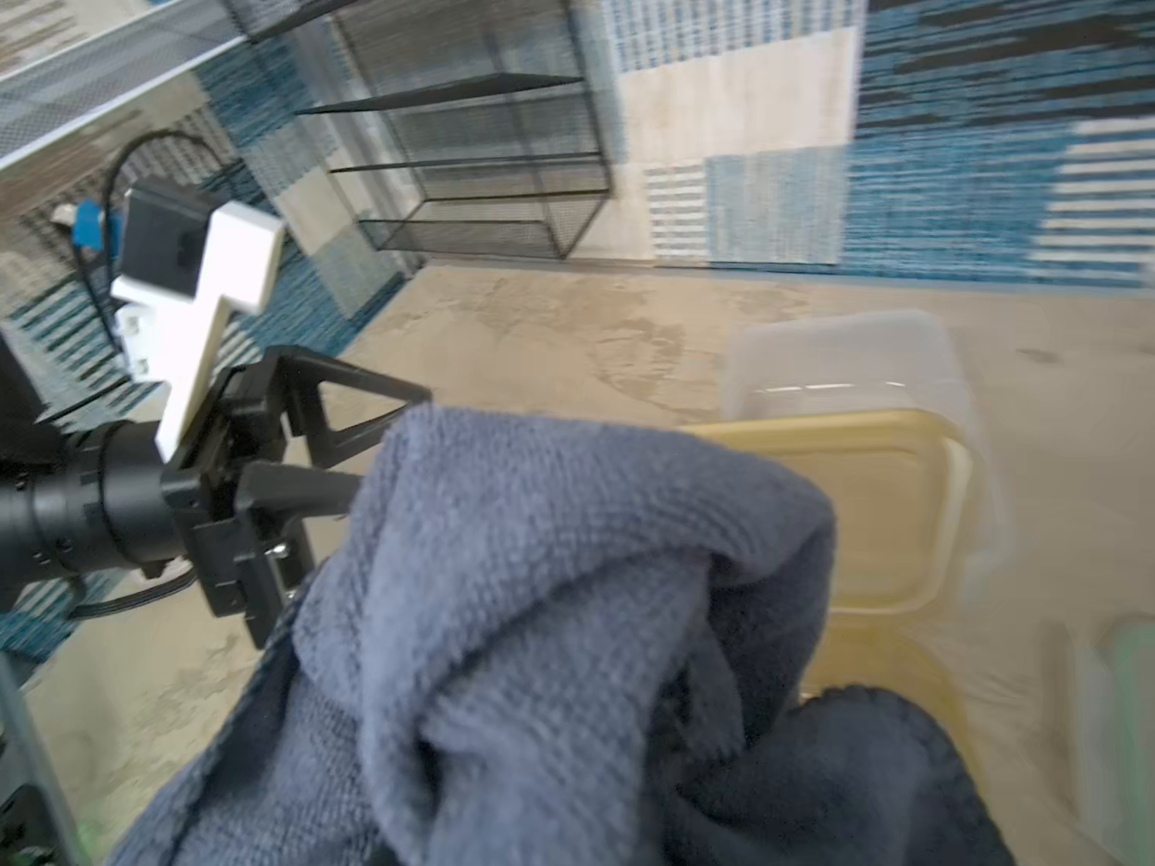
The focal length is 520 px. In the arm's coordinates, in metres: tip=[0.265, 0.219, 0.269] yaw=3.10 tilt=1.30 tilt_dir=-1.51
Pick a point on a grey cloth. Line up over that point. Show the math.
Grey cloth: pixel (581, 721)
Where the gripper would land: below the picture
Offset right in the picture: about 0.022 m
Offset up in the picture: about -0.014 m (measured parallel to the ground, though from here the point appears above the landing spot)
Picture right, in the arm's axes = (cos(yaw), sin(yaw)) = (cos(3.10), sin(3.10)) = (-0.999, 0.042)
Picture up, in the arm's axes = (-sin(yaw), cos(yaw)) = (-0.042, -0.999)
Move = offset right * picture right + offset up * picture up = 0.022 * (-0.999, 0.042) + (-0.014) * (-0.042, -0.999) = (-0.021, 0.015) m
Target = tip + move = (0.265, 0.219) + (-0.021, 0.015) = (0.244, 0.234) m
Length of the move = sqrt((-0.021)^2 + 0.015^2) = 0.026 m
Lined up before moving (within 0.02 m)? 0.026 >= 0.02, so no
